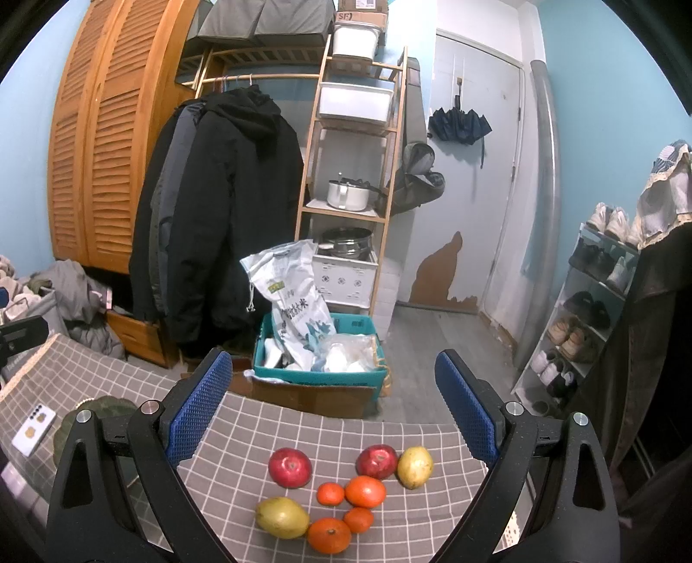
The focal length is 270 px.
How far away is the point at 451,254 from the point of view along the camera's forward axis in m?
1.679

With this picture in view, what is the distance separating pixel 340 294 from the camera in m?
0.905

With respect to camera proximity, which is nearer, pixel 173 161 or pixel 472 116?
pixel 173 161

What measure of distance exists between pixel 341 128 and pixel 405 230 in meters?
0.526

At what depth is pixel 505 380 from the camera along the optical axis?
3.765ft

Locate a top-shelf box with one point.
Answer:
[363, 11]

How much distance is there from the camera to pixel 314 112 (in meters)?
0.756

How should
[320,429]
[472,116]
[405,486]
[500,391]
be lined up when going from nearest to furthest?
1. [405,486]
2. [320,429]
3. [500,391]
4. [472,116]

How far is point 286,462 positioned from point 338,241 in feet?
2.532

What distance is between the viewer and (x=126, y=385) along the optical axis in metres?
0.427

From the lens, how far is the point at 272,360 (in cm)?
70.0

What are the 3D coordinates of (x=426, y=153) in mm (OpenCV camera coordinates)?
(326, -449, 833)

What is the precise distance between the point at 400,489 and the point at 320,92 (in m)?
1.014

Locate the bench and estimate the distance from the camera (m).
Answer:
(328, 429), 0.451 m

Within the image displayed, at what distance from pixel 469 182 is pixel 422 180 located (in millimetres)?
944

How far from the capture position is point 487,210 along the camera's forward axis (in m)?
1.545

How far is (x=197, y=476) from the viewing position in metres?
0.303

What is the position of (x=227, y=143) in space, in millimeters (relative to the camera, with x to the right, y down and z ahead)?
(-295, -377, 621)

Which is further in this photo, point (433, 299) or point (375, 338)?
point (433, 299)
